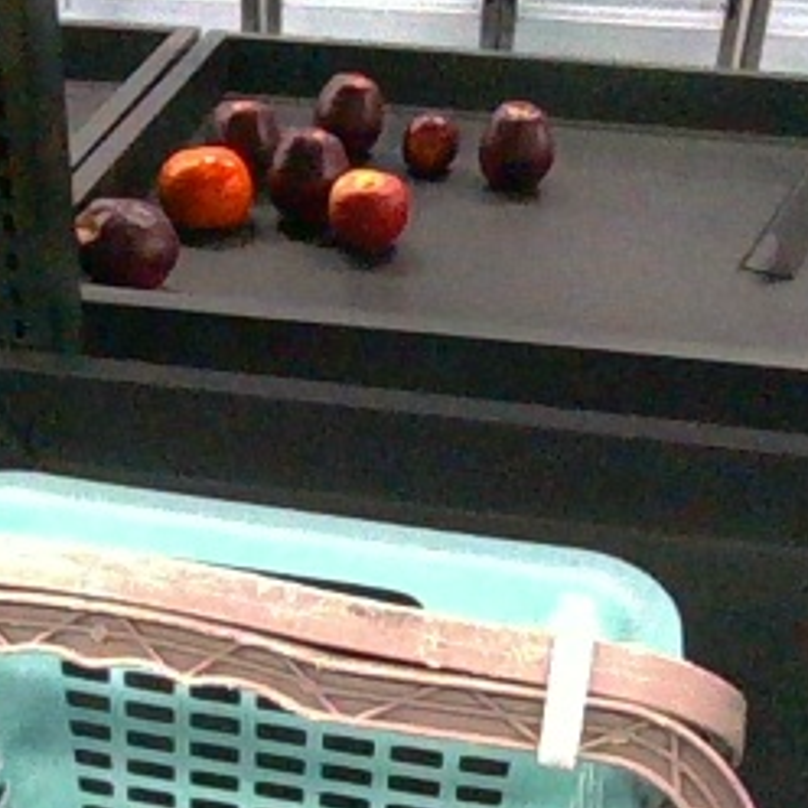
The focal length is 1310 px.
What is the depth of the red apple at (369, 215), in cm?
120.1
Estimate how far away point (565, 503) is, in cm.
82.6
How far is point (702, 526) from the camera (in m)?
0.819
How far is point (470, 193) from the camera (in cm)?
135.3
